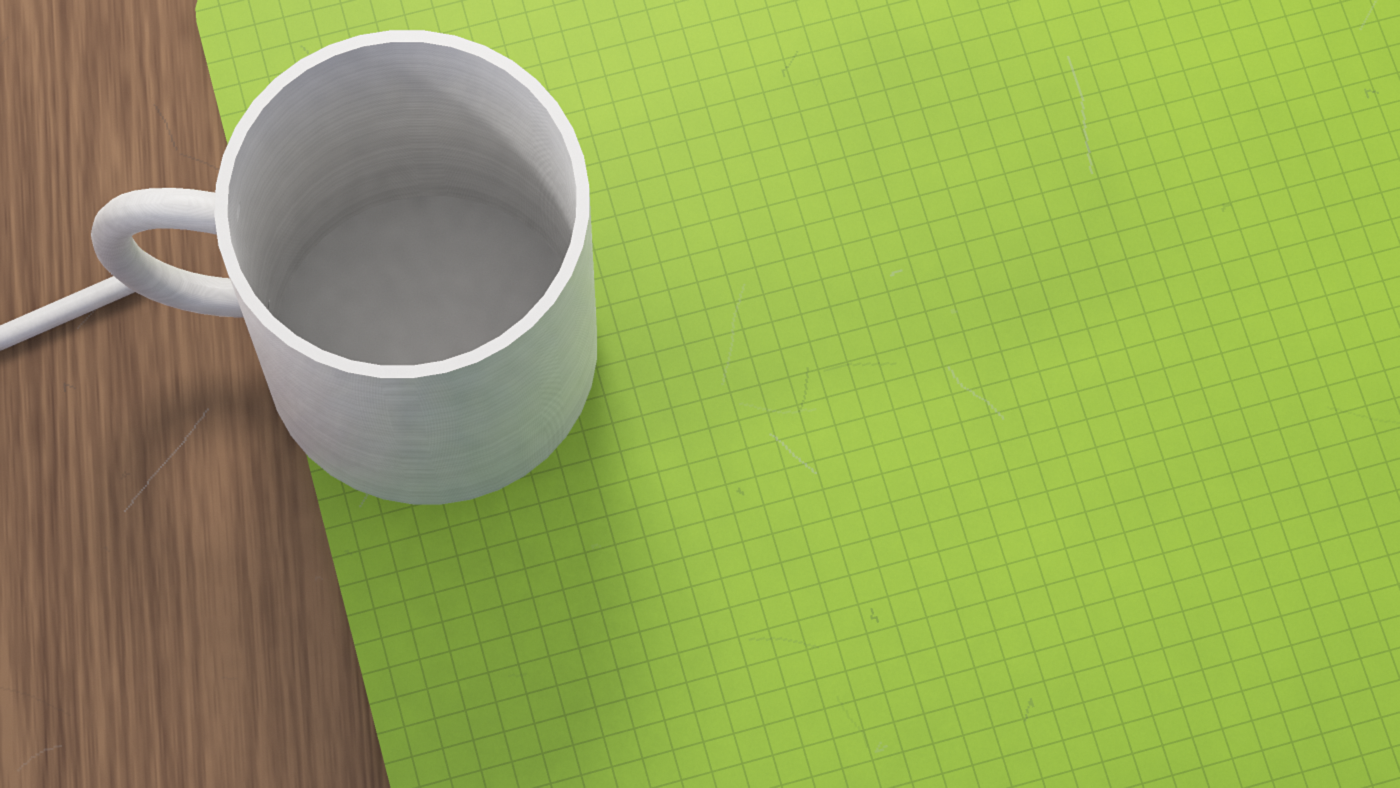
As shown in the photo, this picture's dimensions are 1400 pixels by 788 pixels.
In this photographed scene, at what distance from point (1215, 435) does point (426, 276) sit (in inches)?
8.39

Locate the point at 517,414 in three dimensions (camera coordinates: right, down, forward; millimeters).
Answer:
(-45, 5, 807)

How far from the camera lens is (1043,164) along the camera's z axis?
0.89 metres

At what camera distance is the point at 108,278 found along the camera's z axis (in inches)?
34.18

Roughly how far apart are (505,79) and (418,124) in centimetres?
5.1

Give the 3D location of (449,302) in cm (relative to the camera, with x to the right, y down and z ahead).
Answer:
(-6.6, -2.4, 86.6)

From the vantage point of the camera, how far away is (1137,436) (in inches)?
33.87

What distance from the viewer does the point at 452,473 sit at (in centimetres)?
82.9

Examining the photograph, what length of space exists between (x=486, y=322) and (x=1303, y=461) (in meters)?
0.22

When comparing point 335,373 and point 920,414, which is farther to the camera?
point 920,414

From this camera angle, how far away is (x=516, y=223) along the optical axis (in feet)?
2.86

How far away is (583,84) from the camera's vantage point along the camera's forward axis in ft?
2.92

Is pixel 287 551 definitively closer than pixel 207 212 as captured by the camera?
No

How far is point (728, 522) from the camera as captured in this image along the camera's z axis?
852 mm

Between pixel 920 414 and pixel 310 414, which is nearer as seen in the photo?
pixel 310 414

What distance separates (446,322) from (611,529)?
0.233ft

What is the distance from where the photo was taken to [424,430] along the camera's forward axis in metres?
0.79

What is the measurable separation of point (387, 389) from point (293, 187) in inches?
3.46

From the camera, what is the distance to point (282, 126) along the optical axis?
794 millimetres

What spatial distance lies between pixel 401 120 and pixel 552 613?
0.13m

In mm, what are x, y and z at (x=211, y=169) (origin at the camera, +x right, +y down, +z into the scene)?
(-132, -61, 883)
